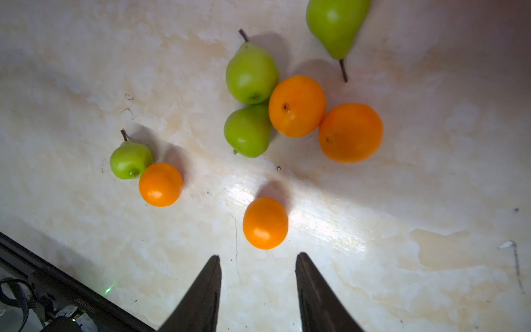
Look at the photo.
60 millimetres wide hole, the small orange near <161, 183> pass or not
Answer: yes
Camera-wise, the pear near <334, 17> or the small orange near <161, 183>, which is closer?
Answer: the pear
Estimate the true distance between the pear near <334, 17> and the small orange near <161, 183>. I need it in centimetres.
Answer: 14.6 centimetres
